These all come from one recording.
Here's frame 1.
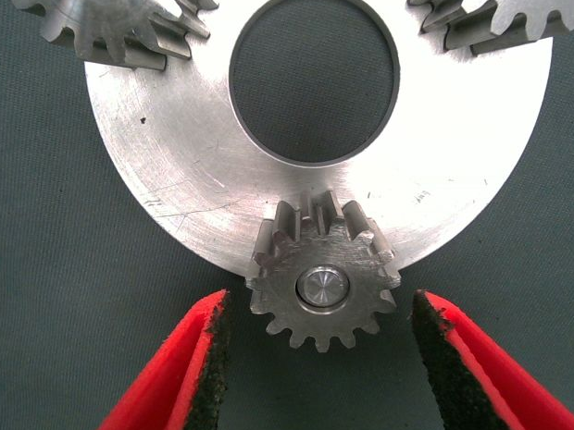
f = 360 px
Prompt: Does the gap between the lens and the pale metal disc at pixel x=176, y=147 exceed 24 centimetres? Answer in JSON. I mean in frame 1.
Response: {"answer": false}

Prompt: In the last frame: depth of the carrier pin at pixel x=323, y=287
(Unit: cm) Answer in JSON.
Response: {"answer_cm": 9.5}

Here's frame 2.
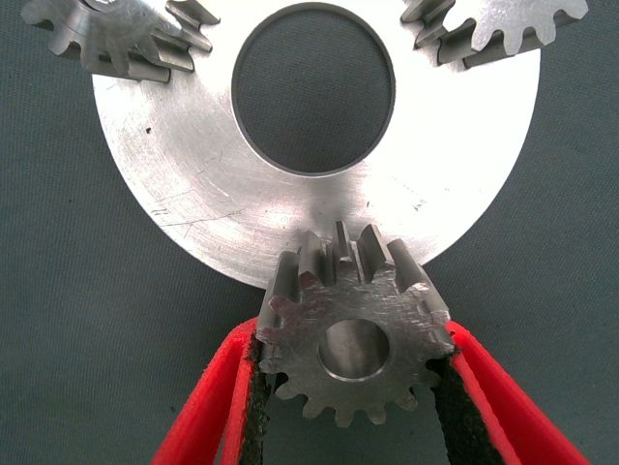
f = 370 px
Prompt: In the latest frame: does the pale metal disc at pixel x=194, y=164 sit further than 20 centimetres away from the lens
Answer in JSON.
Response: {"answer": false}

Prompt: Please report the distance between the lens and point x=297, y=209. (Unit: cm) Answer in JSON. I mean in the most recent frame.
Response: {"answer_cm": 12.8}

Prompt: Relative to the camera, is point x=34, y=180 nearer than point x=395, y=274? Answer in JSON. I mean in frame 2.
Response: {"answer": false}

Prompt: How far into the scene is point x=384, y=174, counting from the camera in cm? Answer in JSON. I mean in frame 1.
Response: {"answer_cm": 11.5}

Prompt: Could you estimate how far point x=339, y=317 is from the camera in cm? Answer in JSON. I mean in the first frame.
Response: {"answer_cm": 9.8}

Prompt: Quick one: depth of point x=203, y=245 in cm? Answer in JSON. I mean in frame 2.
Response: {"answer_cm": 13.4}

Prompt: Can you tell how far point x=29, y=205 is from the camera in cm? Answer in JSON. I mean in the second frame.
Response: {"answer_cm": 13.6}

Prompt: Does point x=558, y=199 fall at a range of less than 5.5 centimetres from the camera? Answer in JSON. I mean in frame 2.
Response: {"answer": false}

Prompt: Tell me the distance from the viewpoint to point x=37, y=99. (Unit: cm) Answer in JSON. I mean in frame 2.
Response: {"answer_cm": 12.5}

